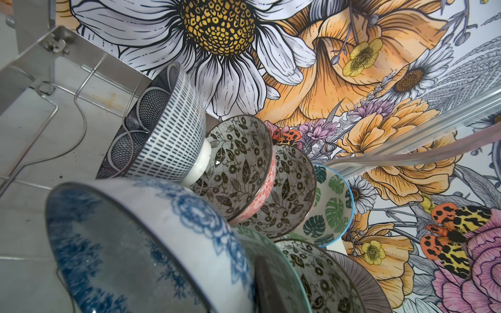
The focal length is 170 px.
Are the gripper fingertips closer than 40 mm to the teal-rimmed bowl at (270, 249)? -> Yes.
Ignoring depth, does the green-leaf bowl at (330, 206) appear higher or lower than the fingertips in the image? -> Higher.
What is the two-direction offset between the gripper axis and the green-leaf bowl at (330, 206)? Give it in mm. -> right 141, down 95
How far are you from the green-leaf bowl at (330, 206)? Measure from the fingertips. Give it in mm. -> 234
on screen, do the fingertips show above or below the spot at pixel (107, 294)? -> Above.
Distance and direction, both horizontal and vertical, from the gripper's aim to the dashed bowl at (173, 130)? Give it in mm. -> left 40, up 59
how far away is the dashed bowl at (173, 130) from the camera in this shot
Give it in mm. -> 100
